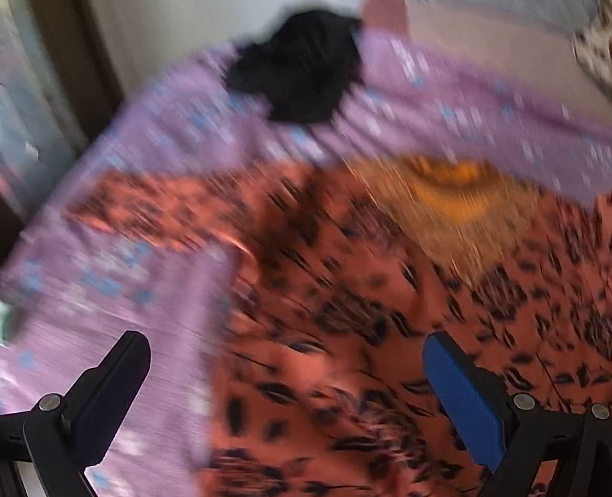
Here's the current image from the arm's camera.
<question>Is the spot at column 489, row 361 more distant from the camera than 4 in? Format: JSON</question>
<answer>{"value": true}</answer>
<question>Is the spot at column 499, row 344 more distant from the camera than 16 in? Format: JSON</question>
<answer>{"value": false}</answer>
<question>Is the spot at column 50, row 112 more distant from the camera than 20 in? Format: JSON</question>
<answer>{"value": true}</answer>
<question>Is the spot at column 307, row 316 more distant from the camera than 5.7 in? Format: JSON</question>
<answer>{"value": true}</answer>
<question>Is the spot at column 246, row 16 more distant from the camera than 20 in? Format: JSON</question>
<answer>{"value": true}</answer>
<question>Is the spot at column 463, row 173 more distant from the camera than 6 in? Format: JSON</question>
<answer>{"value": true}</answer>
